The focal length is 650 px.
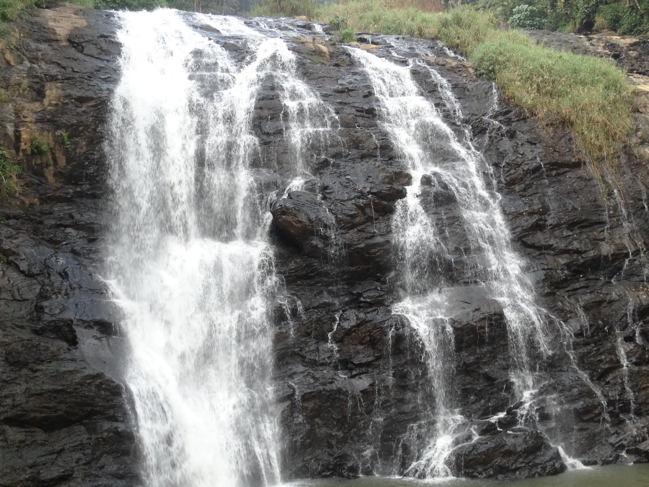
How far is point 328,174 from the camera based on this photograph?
15.0 meters

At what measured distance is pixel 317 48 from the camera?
19.7m

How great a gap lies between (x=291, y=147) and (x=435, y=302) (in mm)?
5198

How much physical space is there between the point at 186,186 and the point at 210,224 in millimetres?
1108

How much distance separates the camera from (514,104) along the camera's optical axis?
1759 cm

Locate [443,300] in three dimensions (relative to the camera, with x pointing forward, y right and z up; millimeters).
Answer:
(13331, 2465, -1167)

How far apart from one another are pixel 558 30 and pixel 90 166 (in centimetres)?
2027

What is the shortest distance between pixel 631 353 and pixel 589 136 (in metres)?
6.09

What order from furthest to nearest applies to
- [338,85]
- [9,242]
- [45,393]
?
[338,85] → [9,242] → [45,393]

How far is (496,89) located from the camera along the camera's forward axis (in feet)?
59.9

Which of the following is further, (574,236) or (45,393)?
(574,236)

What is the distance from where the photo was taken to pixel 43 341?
34.9 ft

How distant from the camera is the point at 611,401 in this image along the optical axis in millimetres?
12217

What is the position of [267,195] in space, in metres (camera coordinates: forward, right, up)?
(14.58, -1.27, 1.08)

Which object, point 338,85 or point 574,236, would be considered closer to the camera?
point 574,236

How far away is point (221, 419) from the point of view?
37.7 feet

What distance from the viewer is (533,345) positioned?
1277 centimetres

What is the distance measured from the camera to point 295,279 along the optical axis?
13.4 metres

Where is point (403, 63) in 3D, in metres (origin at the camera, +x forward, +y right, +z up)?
(19.57, 2.38, 5.40)

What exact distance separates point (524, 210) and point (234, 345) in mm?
7469

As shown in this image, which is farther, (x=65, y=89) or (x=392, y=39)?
(x=392, y=39)

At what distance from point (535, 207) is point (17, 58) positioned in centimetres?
1288

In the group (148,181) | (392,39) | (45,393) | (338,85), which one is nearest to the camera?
(45,393)
